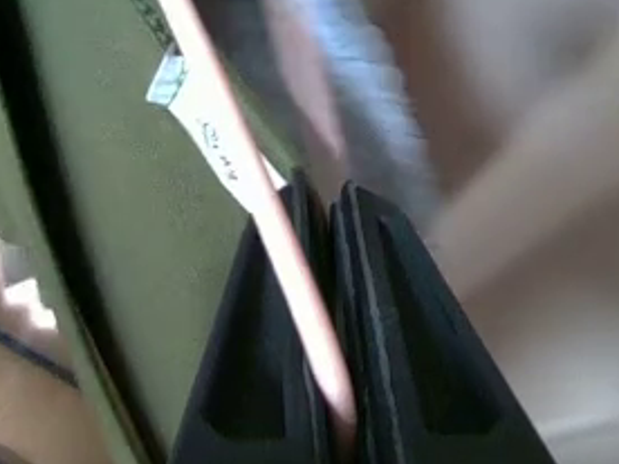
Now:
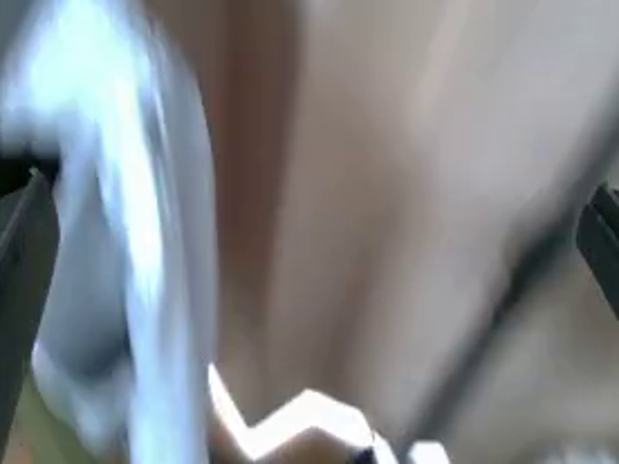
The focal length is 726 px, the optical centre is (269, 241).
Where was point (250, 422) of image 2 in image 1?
hidden
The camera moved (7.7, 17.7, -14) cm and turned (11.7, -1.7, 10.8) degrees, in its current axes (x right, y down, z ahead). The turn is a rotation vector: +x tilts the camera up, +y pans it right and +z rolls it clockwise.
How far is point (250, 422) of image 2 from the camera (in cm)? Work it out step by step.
Match in image 1: hidden, so can't triangulate
Estimated depth: about 124.1 cm
